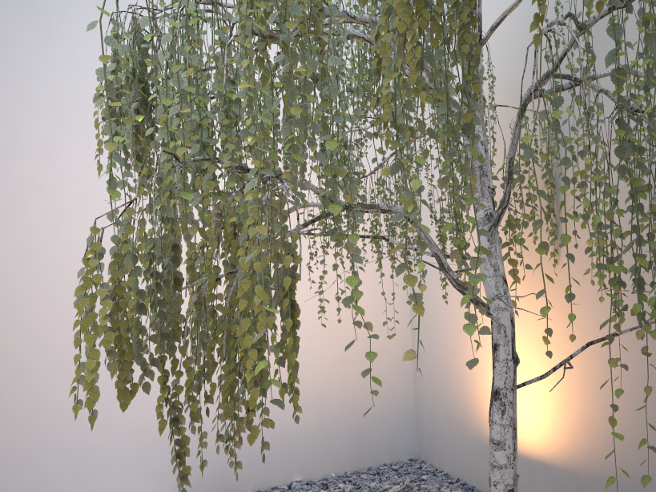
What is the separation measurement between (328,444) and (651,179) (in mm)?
2907

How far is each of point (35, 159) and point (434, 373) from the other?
96.3 inches

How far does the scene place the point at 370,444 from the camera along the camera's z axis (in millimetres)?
4459

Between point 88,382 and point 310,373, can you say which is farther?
point 310,373

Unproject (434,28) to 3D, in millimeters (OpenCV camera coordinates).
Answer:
(203, -439, 1398)

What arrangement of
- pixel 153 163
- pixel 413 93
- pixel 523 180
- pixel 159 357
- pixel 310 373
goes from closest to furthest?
pixel 413 93
pixel 523 180
pixel 159 357
pixel 153 163
pixel 310 373

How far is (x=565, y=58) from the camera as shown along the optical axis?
8.81 feet

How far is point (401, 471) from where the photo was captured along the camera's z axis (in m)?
4.21

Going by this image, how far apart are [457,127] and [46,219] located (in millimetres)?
3213

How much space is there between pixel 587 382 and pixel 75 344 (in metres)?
1.84

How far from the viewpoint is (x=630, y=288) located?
7.44ft

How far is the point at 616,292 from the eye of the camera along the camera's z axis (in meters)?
1.53

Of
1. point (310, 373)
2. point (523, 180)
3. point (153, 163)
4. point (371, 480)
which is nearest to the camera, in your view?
point (523, 180)

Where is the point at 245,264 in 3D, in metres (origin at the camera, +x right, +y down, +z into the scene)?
(-0.15, 0.04, 1.44)

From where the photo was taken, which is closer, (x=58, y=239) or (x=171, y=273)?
(x=171, y=273)

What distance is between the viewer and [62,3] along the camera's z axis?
14.2 feet

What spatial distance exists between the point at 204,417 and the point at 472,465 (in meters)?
1.60

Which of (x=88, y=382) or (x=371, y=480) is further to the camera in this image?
(x=371, y=480)

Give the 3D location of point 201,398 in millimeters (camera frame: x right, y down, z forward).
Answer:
(-695, 896, 4274)

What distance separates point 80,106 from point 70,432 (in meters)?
1.76

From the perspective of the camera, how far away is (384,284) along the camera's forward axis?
15.0 ft

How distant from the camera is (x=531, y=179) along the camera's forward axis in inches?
109

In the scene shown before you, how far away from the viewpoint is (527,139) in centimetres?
129
